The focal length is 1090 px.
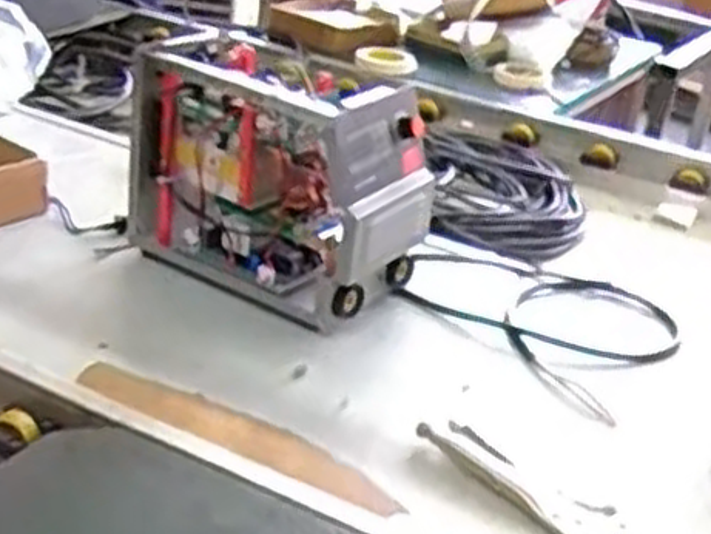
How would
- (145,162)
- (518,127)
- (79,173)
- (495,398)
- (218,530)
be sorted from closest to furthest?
1. (218,530)
2. (495,398)
3. (145,162)
4. (79,173)
5. (518,127)

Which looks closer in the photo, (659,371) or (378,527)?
(378,527)

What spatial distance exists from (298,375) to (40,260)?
0.369m

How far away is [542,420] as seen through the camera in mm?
987

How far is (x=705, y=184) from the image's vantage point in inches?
69.81

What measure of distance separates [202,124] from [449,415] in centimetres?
41.4

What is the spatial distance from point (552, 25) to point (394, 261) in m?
1.207

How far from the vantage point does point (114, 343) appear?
3.455 ft

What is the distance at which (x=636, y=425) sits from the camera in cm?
100.7

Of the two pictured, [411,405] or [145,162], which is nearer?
[411,405]

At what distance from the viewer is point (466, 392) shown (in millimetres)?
1022

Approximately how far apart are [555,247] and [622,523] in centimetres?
76.4

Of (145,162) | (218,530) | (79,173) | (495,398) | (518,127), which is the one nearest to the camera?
(218,530)

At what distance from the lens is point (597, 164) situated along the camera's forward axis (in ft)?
5.955

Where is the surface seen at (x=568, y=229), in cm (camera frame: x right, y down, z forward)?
(31.2, -5.5, 159.4)

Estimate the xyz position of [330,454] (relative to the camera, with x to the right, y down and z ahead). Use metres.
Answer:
(-0.021, 0.159, 0.928)

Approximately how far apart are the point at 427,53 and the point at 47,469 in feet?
4.886

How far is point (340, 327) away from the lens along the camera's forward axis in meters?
1.087

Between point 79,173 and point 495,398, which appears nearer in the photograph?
point 495,398

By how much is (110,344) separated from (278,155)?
25.1cm

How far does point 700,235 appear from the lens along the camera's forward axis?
1.698m

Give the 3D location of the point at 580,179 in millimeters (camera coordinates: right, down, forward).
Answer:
(369, -143, 1782)

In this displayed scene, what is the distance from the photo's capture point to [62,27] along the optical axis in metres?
2.217
